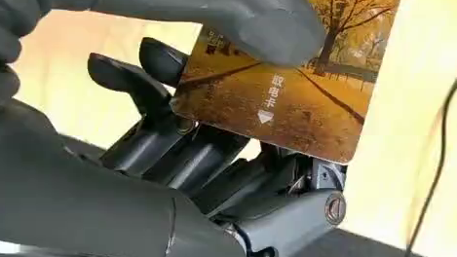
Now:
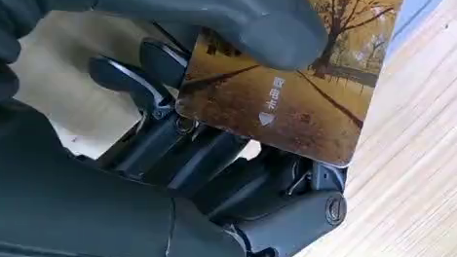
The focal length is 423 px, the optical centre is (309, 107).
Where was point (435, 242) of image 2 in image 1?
[408, 117]
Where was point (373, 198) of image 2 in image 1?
hidden
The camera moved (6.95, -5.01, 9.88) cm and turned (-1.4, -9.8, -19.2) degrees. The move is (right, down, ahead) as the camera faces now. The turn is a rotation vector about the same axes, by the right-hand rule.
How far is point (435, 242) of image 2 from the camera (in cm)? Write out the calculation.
Same point in image 1: (408, 117)
Lens distortion: small
Without the rotation = (408, 117) rotated by (1.4, 9.8, 19.2) degrees = (479, 153)
Disparity in y = 153 - 242 = -89 px
Pixels from centre = 153 - 107 = 46 px
Depth = (focal length × move down - pixels from centre × move ahead) / disparity = (423 × (-5.01) - 46 × 9.88) / (-89) = (-2119.23 - 454.48) / (-89) = -2573.71 / (-89) = 28.9 cm
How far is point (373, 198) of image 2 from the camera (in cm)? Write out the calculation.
Same point in image 1: hidden, so can't triangulate
Depth by eye ≈ 24.9 cm
